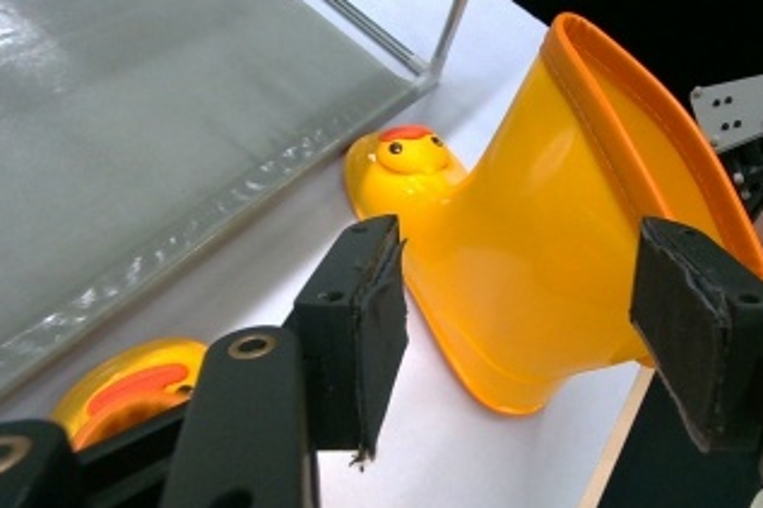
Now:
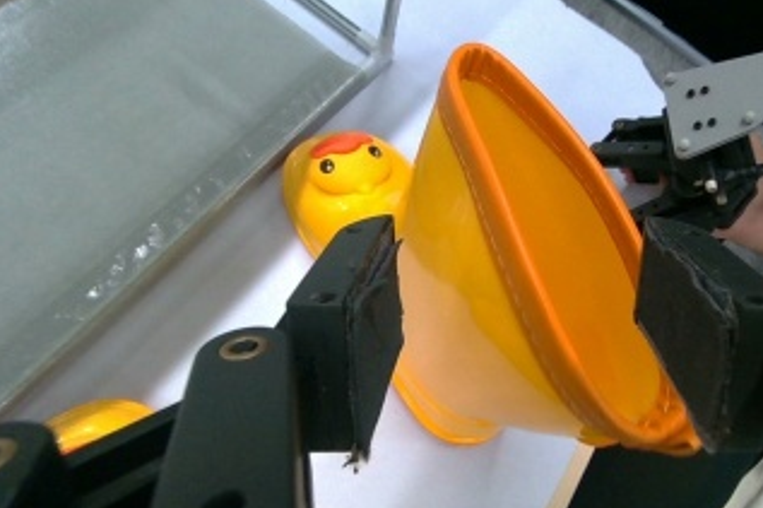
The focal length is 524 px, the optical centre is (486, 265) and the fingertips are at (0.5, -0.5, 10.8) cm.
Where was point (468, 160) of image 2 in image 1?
[585, 107]
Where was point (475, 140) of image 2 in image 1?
[593, 88]
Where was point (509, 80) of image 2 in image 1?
[605, 50]
